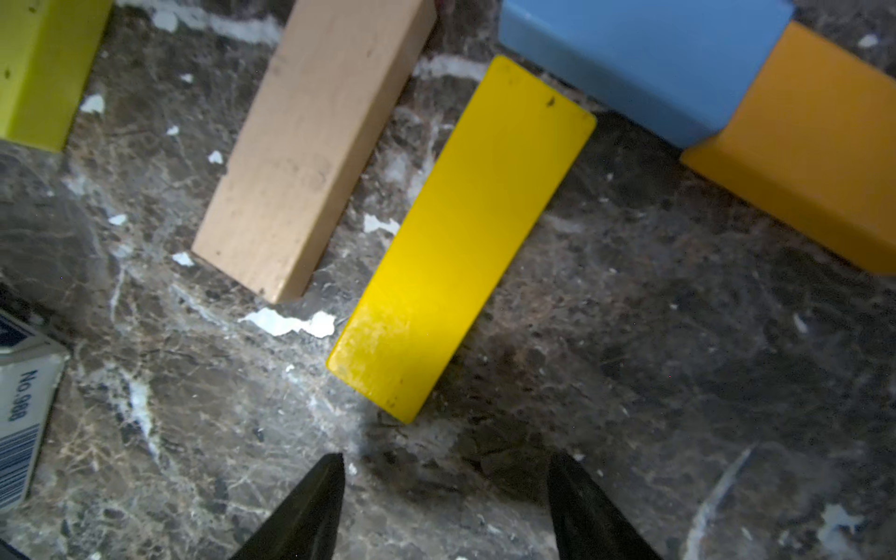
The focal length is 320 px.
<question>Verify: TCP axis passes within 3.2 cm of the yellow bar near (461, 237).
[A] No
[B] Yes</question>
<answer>A</answer>
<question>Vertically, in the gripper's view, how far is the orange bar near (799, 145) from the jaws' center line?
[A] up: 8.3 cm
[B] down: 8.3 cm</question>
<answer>A</answer>
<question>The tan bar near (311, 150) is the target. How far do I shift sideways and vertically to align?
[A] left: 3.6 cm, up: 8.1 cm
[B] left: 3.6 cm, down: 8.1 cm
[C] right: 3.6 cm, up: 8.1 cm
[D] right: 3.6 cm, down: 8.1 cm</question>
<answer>A</answer>
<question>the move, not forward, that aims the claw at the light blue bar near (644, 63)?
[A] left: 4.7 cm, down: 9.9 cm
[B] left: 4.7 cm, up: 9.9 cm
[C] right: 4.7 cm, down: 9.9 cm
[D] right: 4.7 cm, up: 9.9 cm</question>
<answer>D</answer>
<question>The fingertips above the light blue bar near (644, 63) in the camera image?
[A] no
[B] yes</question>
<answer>A</answer>
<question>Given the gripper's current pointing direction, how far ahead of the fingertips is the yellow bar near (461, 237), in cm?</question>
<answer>1.7 cm</answer>
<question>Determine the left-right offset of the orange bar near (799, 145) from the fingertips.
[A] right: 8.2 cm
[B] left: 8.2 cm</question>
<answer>A</answer>
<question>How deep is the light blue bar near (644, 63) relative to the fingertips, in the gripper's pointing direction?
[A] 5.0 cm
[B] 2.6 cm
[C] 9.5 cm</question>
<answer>B</answer>
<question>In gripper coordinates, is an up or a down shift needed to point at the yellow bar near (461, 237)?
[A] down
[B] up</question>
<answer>B</answer>
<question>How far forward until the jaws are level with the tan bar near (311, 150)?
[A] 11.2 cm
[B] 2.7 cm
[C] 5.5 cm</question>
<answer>B</answer>
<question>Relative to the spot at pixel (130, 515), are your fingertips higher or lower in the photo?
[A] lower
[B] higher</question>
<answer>B</answer>
